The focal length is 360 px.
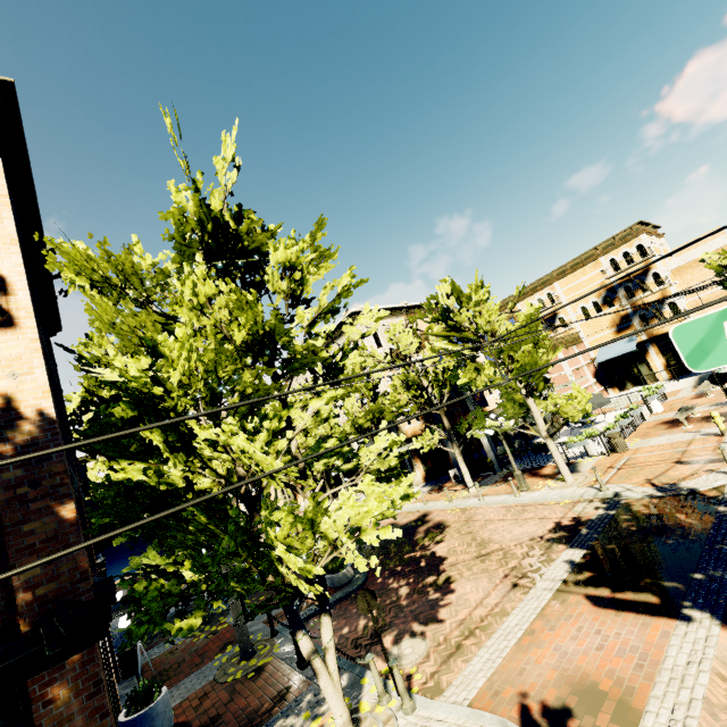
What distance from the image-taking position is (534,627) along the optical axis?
25.6ft

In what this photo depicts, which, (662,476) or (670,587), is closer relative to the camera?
(670,587)

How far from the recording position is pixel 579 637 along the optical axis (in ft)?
23.1

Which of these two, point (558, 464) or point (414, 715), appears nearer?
point (414, 715)

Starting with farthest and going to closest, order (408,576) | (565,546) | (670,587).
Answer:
(408,576) → (565,546) → (670,587)

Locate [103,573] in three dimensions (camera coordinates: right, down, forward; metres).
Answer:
(-6.98, 5.64, 9.78)

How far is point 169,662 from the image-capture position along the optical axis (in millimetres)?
12719

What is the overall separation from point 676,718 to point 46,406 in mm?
10561

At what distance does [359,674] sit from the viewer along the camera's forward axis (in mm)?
8203

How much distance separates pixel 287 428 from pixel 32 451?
170 inches

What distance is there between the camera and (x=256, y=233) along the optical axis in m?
7.66

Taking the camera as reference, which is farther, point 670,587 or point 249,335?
point 670,587

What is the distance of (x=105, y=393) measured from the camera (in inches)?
846

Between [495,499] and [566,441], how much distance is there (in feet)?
15.8

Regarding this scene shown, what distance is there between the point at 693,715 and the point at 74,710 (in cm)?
852

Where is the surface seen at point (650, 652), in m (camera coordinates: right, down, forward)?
(4.85, 4.89, 6.15)

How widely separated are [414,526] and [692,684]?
1327cm

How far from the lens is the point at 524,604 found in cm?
868

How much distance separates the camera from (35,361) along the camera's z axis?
6246mm

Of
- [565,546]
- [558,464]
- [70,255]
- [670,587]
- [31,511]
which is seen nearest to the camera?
[31,511]

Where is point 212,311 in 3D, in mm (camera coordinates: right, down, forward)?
(-2596, -891, 6270)

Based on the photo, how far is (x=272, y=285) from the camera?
6.86m

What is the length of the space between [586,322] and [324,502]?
31.8m
